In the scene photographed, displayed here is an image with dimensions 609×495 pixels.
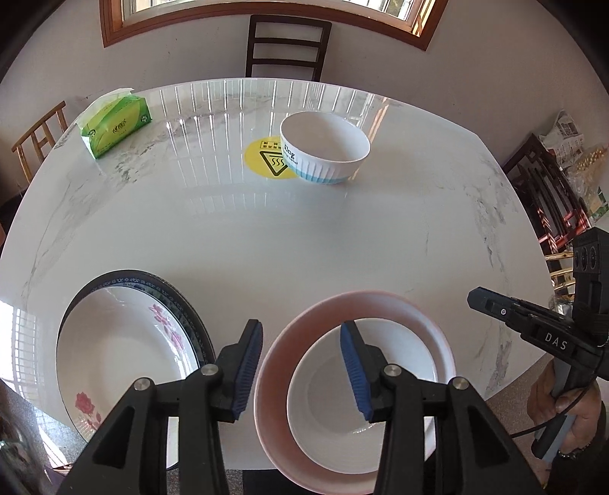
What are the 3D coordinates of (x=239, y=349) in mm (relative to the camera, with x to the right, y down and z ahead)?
(-26, 37, 92)

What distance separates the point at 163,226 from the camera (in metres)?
0.237

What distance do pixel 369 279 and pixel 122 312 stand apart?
25.8 centimetres

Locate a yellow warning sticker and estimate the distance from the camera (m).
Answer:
(266, 162), 0.300 m

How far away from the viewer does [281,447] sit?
109 millimetres

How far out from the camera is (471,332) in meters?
0.242

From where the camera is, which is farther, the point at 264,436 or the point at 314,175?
the point at 314,175

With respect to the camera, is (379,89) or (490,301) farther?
(379,89)

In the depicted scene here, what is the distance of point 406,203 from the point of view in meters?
0.311

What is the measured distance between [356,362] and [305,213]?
21.0cm

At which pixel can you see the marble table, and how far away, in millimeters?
(266, 236), 251 millimeters

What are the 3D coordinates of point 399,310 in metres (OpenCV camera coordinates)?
(0.072, 0.035, 0.156)

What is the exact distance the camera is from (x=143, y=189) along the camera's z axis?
0.835 ft

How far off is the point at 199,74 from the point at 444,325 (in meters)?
1.224

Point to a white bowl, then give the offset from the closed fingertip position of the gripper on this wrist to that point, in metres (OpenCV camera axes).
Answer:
[342,403], offset (0.038, 0.092, 0.050)

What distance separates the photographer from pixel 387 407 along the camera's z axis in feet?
0.206

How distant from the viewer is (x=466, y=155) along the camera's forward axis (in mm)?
442

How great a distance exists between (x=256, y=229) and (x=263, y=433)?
0.657ft

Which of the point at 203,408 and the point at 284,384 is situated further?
the point at 284,384

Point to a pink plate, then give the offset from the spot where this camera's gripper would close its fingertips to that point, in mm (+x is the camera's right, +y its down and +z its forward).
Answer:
[274,380], offset (-15, 35, -5)

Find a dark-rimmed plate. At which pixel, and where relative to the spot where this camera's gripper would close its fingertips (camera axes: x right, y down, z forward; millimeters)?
[182,300], offset (-101, -2, 52)

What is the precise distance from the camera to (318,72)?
2.653 feet

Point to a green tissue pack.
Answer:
[113, 126]
